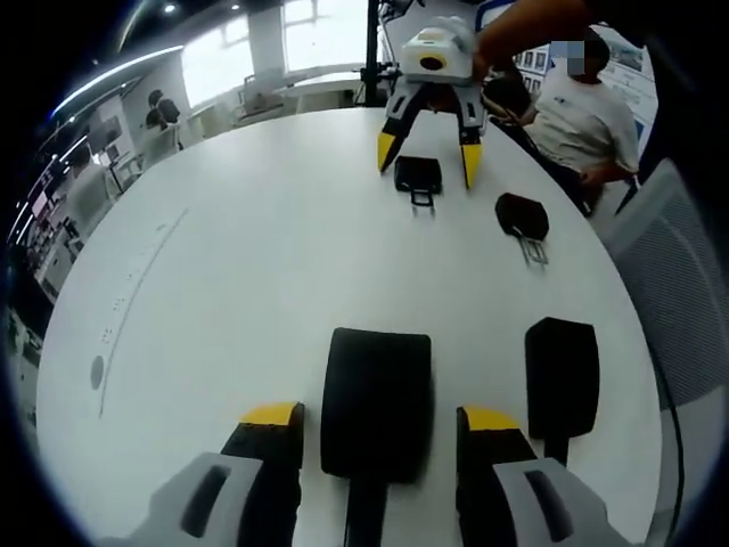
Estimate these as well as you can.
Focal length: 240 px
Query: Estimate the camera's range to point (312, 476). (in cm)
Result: 9.9 centimeters
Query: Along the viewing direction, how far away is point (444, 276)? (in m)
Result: 0.176 meters
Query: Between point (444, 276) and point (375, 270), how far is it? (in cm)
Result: 5.2 centimeters
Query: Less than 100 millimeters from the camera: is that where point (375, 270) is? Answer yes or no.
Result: No
